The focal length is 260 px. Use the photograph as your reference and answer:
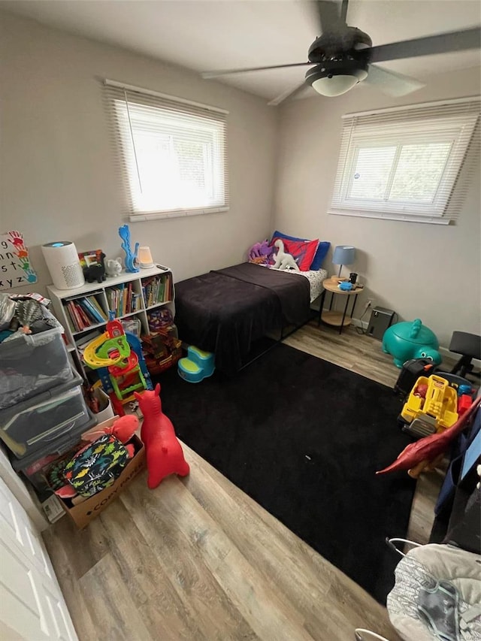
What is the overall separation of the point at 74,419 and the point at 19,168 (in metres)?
1.61

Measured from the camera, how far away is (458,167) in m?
2.24

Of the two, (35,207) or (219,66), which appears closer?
(35,207)

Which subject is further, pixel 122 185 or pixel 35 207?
pixel 122 185

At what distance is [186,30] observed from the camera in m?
1.62

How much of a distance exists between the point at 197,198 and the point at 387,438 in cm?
270

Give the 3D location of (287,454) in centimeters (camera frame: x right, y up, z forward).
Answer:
(30, -87, 169)

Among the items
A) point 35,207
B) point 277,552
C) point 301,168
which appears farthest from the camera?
point 301,168

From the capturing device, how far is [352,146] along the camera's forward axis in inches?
106

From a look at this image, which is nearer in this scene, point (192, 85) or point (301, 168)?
point (192, 85)

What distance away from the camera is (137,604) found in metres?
1.07

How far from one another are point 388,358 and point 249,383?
1.50 metres

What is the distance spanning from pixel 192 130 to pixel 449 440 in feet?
10.2

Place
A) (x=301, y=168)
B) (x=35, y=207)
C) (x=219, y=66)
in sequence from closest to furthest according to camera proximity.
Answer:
(x=35, y=207) → (x=219, y=66) → (x=301, y=168)

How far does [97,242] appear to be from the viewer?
6.93 feet

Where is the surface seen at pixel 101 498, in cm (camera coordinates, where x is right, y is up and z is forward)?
(-70, -90, 131)

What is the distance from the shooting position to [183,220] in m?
2.64

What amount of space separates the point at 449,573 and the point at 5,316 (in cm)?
202

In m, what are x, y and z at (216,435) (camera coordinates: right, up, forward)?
(-0.17, -0.79, 1.79)

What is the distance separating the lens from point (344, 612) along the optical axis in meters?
1.07

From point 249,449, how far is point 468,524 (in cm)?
109

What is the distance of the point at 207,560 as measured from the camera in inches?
47.2

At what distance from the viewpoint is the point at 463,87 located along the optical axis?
6.84 ft
